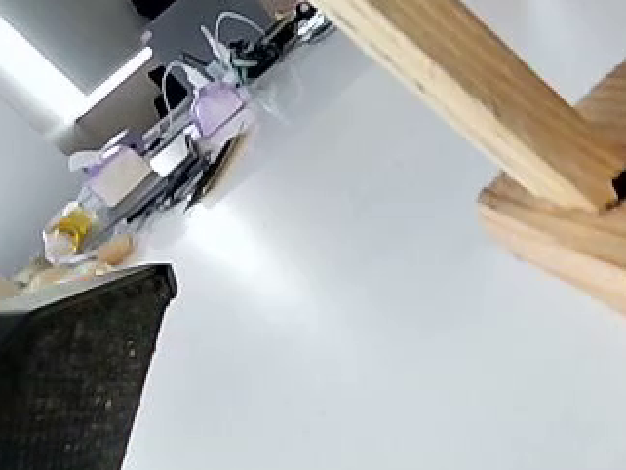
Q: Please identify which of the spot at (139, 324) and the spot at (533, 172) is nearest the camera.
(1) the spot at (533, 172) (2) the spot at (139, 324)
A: (2)
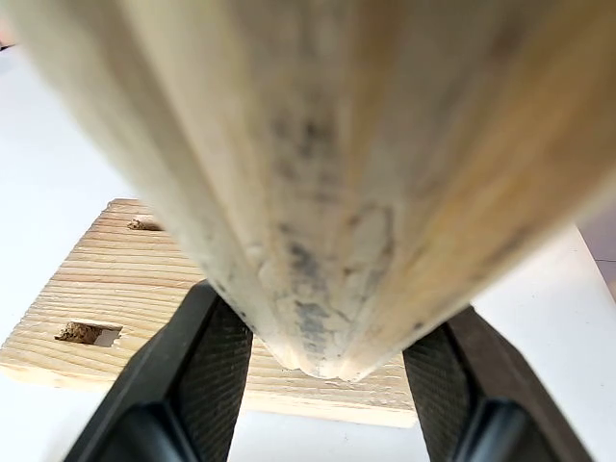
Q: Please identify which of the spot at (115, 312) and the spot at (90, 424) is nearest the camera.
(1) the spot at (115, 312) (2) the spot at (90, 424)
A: (2)
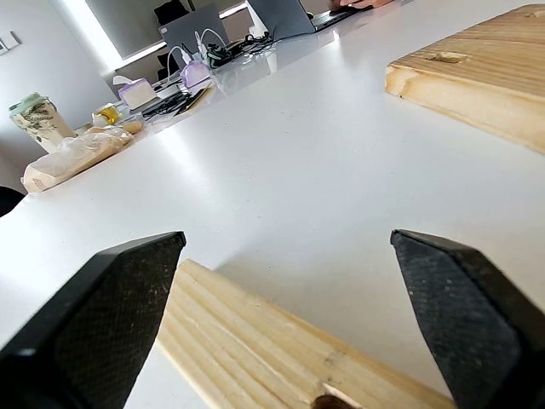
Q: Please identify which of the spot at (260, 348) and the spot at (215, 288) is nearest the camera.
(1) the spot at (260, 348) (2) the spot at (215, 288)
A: (1)
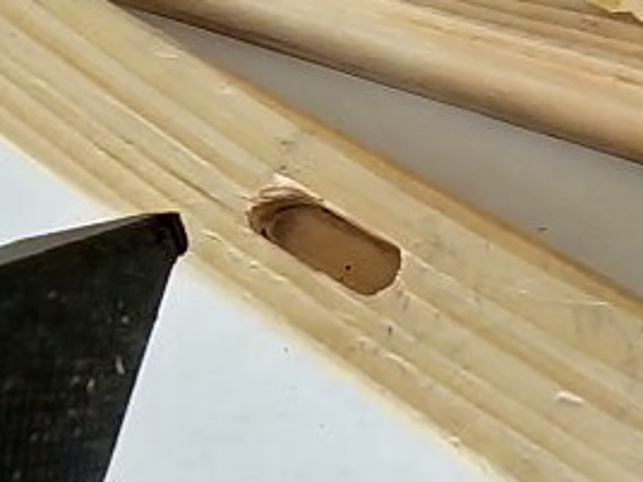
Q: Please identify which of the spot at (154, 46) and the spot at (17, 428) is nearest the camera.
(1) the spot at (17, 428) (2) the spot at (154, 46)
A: (1)
